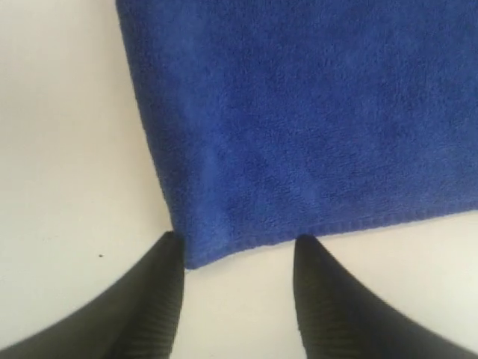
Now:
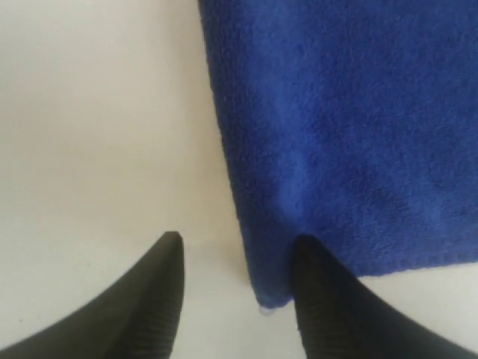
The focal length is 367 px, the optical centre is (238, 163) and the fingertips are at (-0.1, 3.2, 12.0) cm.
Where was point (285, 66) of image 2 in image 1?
[193, 83]
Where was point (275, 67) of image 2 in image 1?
[185, 84]
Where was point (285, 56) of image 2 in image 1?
[193, 75]
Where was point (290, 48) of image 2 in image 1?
[198, 69]
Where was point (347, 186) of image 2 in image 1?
[246, 175]
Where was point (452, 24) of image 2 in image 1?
[321, 52]
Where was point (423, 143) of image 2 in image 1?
[301, 142]
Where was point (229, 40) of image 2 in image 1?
[142, 63]
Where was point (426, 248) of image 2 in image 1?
[304, 221]
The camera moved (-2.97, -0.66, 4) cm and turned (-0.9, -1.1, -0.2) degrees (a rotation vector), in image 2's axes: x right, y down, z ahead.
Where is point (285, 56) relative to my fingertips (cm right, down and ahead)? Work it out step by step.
Same point in image 1: (193, 75)
Lens distortion: small
Without the rotation = (193, 75) rotated by (0.9, 1.1, 0.2) degrees = (200, 69)
Parallax in x = 200 - 285 = -85 px
Pixels from centre = 200 - 238 = -38 px
Depth = (focal length * move right - pixels from centre * move ahead) / parallax = (367 * (-2.97) - (-38) * 4) / (-85) = (-1089.99 - (-152)) / (-85) = -937.99 / (-85) = 11.0 cm
Right of the camera = (x - centre x) * depth / focal length = (285 - 238) * 11.0 / 367 = 1.4 cm
Down from the camera = (y - centre y) * depth / focal length = (56 - 163) * 11.0 / 367 = -3.2 cm
Offset = (right, down, depth) - fingertips = (1.4, -3.2, 11.0) - (-0.1, 3.2, 12.0) = (1.5, -6.4, -1.0) cm
Is that point where the fingertips would close? no
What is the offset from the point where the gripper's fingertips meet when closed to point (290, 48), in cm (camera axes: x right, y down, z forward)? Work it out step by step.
Same point in image 1: (198, 69)
Lens distortion: small
Without the rotation = (198, 69) rotated by (0.9, 1.1, 0.2) degrees = (205, 63)
Parallax in x = 205 - 290 = -85 px
Pixels from centre = 205 - 238 = -33 px
Depth = (focal length * move right - pixels from centre * move ahead) / parallax = (367 * (-2.97) - (-33) * 4) / (-85) = (-1089.99 - (-132)) / (-85) = -957.99 / (-85) = 11.3 cm
Right of the camera = (x - centre x) * depth / focal length = (290 - 238) * 11.3 / 367 = 1.6 cm
Down from the camera = (y - centre y) * depth / focal length = (48 - 163) * 11.3 / 367 = -3.5 cm
Offset = (right, down, depth) - fingertips = (1.6, -3.5, 11.3) - (-0.1, 3.2, 12.0) = (1.7, -6.7, -0.7) cm
Is that point where the fingertips would close? no
